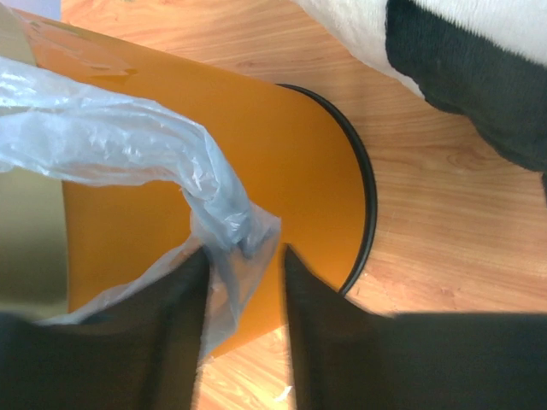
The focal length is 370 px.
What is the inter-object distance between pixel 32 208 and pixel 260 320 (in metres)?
0.144

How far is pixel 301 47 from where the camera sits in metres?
0.338

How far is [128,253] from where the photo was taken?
13.5cm

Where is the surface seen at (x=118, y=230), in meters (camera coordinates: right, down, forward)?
(-0.056, 0.009, 0.131)

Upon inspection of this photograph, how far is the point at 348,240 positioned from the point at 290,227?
0.078 metres

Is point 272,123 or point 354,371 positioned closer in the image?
point 354,371

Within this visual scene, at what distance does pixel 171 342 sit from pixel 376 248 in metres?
0.247

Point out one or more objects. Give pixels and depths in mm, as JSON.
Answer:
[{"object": "bag", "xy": [239, 231], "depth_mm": 122}, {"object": "bin wall", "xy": [279, 154], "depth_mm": 220}]

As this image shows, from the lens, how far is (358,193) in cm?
29.0

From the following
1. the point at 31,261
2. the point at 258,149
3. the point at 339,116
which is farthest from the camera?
the point at 339,116

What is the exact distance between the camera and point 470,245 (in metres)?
0.262

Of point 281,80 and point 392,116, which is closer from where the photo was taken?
point 392,116

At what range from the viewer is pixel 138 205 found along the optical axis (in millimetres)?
136

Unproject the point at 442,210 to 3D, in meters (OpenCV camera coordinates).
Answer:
(0.123, 0.004, 0.273)

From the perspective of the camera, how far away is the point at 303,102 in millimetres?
286

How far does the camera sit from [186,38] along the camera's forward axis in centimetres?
43.8

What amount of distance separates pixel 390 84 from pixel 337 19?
0.366ft

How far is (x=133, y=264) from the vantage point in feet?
0.448
